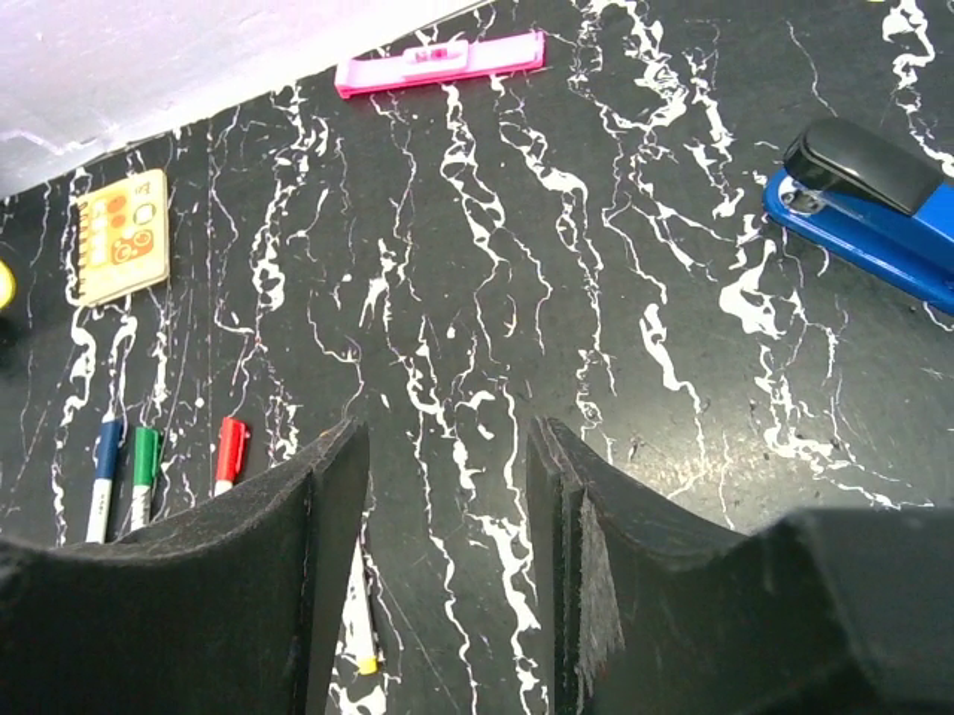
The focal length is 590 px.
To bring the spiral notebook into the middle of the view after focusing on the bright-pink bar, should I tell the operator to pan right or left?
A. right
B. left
B.
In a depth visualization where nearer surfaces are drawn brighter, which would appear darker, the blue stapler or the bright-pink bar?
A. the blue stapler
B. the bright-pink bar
B.
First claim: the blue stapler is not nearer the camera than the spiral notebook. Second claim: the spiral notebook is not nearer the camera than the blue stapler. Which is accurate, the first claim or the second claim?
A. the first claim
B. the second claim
B.
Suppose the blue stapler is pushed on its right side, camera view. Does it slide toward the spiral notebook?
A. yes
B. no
A.
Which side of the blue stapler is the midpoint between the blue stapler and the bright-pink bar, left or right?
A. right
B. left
B.
